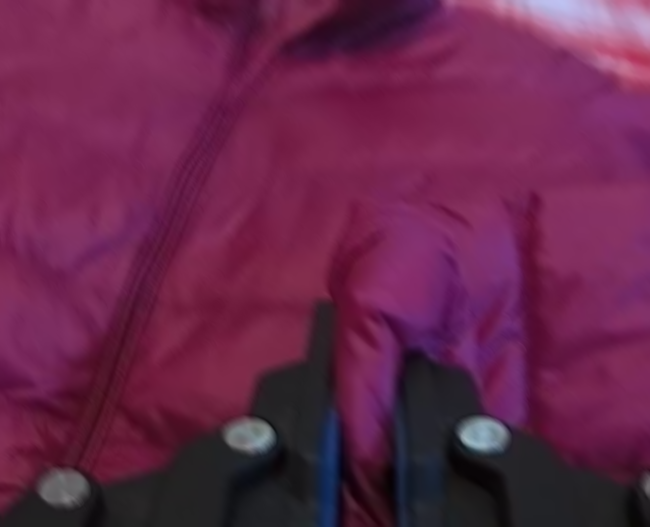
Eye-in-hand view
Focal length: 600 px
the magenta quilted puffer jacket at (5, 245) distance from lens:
193 mm.
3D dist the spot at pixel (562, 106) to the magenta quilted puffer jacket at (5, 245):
227 mm.
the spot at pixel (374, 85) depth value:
265 mm.
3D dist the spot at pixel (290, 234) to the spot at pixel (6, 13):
223 mm.
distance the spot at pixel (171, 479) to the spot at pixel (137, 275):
134 mm.
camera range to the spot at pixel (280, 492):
76 mm.
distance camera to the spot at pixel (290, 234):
200 mm.
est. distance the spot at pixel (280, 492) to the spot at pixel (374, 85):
221 mm.
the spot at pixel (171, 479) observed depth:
73 mm.
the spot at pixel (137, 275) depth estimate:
197 mm.
